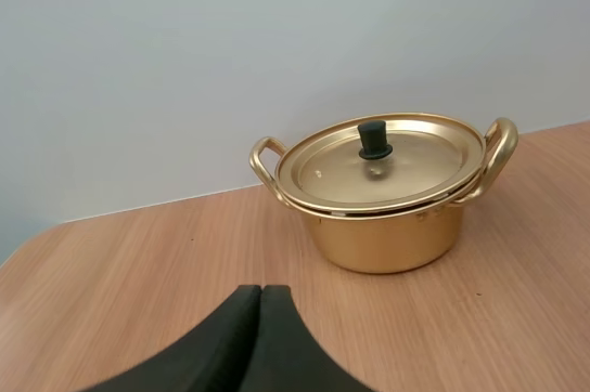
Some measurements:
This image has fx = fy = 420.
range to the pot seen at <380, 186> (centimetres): 30.4
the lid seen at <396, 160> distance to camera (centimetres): 32.9
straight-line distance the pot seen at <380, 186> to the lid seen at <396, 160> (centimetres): 3.7
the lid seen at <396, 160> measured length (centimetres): 16.1
